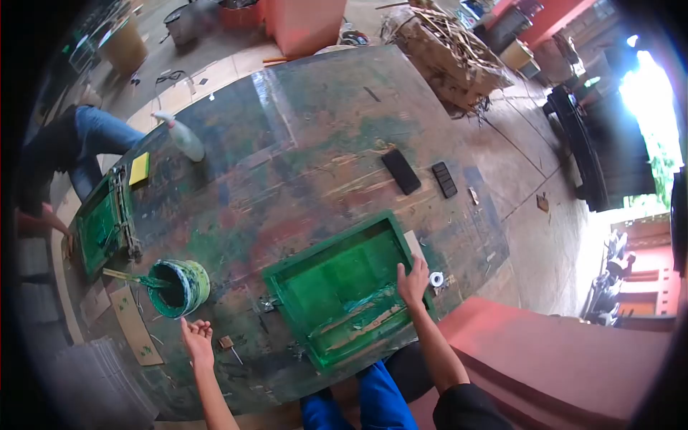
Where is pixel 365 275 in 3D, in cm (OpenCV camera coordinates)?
(3.9, 17.0, 68.9)

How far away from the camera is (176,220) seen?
1.976ft

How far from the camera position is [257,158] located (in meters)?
0.675

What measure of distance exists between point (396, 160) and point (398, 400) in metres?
0.846

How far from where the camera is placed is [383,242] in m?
0.705

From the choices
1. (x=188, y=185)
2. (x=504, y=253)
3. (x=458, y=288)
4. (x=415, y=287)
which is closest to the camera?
(x=415, y=287)

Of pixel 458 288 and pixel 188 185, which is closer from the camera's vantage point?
pixel 188 185

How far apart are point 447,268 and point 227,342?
2.760ft

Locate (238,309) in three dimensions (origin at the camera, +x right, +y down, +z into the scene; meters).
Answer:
(-0.370, 0.285, 0.604)

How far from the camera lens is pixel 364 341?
661 mm

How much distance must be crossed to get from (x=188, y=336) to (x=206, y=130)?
0.687 meters

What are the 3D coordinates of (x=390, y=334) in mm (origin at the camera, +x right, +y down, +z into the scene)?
(129, 386, 682)

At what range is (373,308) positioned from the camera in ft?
2.223

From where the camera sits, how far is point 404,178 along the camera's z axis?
2.505ft

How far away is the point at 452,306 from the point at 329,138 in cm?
79.1

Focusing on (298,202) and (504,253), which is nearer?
(298,202)

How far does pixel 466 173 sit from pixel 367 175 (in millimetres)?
453

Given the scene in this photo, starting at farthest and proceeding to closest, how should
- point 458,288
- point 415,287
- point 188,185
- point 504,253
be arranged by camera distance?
point 504,253
point 458,288
point 188,185
point 415,287

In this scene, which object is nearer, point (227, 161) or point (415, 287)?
point (415, 287)

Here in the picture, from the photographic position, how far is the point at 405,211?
29.48 inches

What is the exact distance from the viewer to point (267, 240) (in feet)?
2.155

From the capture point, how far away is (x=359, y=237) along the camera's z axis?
686 millimetres

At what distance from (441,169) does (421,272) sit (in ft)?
1.427
